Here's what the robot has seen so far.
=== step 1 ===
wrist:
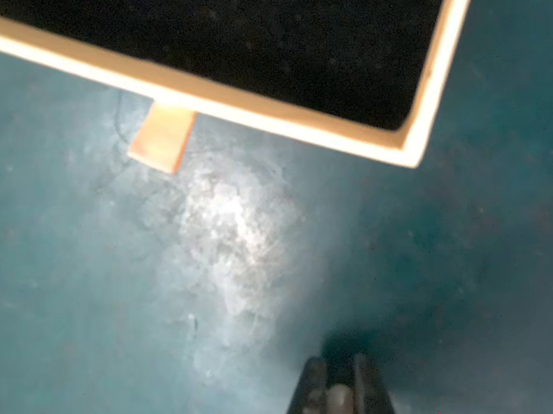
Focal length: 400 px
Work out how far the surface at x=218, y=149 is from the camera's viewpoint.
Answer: About 0.098 m
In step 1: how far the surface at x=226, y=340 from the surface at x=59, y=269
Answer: About 0.048 m
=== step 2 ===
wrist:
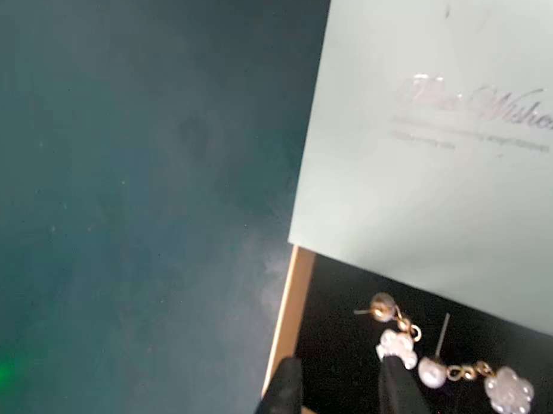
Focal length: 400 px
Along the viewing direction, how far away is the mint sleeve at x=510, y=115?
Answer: About 0.092 m
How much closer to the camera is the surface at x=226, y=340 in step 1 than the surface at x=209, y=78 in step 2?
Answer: 0.072 m
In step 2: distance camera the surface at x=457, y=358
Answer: About 0.122 m
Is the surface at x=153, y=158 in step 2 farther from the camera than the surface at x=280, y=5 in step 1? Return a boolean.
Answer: True
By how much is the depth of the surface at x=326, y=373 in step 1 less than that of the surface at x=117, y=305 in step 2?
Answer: 0.118 m
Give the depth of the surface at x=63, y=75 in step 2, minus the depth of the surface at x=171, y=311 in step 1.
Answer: 0.119 m
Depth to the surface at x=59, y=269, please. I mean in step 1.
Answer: About 0.117 m
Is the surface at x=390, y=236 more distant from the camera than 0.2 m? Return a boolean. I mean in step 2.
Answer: False
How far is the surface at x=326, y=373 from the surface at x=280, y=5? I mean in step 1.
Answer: About 0.082 m
